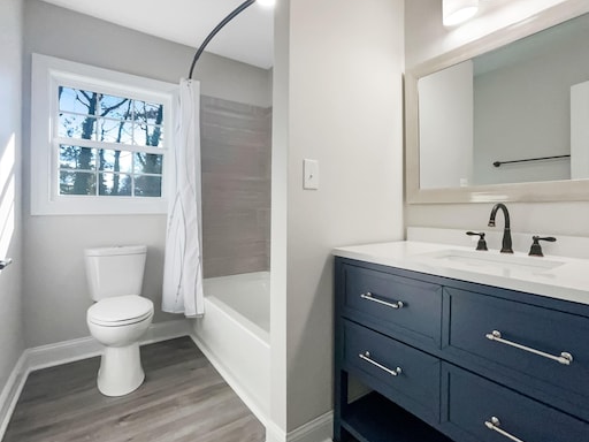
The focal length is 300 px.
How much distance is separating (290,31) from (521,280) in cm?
120

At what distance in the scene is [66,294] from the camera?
89.6 inches

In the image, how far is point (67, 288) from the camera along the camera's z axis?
2.27 meters

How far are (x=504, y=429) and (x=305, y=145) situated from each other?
114cm

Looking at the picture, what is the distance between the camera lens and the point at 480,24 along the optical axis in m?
1.35

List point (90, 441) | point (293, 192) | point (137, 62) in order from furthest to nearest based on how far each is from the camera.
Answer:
point (137, 62) → point (90, 441) → point (293, 192)

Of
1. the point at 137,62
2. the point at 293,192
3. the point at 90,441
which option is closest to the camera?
the point at 293,192

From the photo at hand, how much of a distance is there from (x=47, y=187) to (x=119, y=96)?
0.87m

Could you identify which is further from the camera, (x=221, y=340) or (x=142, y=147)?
(x=142, y=147)

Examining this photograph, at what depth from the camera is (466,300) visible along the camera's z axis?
3.02 ft

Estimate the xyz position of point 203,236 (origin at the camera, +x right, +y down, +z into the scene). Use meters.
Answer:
(-0.80, 0.12, 2.78)

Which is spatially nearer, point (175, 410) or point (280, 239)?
point (280, 239)

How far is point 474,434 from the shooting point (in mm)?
926

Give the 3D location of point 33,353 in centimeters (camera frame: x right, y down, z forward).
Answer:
(-172, 87, 220)

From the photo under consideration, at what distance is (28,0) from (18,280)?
1824 millimetres

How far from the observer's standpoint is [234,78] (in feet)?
9.36

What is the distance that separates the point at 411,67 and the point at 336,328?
4.79 ft

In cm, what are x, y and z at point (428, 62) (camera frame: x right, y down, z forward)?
(73, -86, 154)

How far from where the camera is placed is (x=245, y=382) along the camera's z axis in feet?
5.93

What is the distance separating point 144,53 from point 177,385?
2433 mm

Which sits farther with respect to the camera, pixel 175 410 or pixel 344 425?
pixel 175 410

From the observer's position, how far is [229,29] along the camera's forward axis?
7.68ft

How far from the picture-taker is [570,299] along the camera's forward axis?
71 cm
